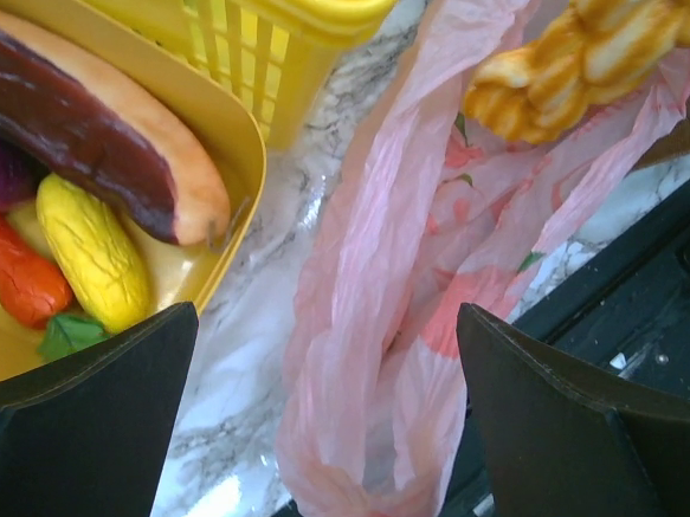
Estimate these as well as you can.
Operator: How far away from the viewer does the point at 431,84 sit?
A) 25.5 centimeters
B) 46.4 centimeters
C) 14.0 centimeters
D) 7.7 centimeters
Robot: A
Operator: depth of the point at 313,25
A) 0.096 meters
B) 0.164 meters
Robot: B
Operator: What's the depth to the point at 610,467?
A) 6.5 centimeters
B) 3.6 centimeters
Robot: A
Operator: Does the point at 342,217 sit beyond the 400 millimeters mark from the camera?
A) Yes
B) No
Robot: B
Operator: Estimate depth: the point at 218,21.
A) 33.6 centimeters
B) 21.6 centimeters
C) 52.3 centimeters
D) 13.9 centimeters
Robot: B
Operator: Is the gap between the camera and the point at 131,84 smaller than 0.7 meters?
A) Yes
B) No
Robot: A
